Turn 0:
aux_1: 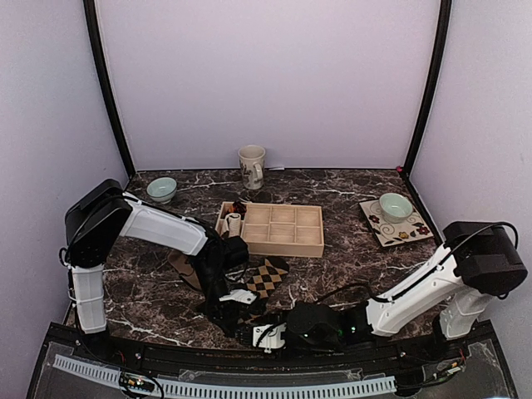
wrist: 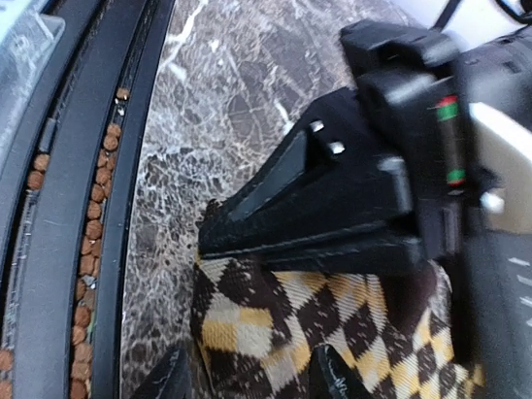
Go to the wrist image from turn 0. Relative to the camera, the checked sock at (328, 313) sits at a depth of 0.154 m.
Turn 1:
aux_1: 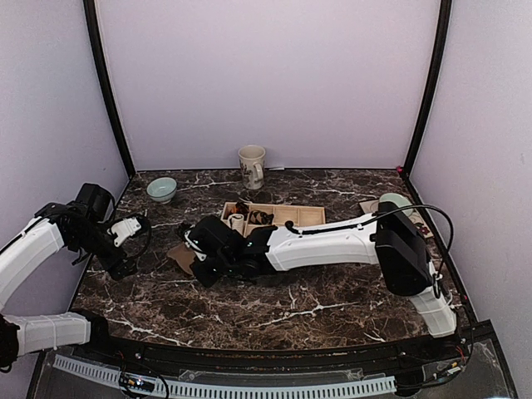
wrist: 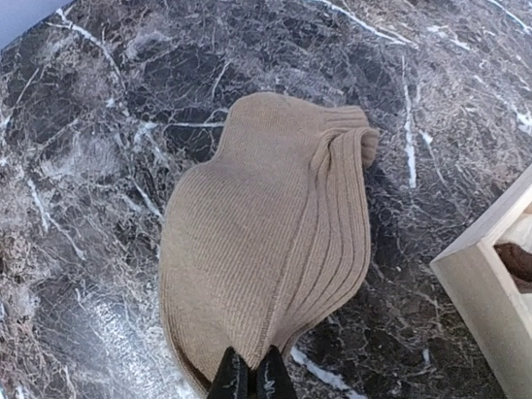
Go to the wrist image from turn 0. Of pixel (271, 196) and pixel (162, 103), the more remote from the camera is pixel (162, 103).
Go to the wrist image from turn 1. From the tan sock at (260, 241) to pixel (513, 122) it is 0.245 m.
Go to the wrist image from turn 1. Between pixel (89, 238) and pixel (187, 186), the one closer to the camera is pixel (187, 186).
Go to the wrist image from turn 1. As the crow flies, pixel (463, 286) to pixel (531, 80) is 0.232 m.
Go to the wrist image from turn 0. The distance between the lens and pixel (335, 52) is 0.276 m.
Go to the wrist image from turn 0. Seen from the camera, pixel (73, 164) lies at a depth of 0.125 m.
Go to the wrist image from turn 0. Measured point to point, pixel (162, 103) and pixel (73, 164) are 0.058 m apart.
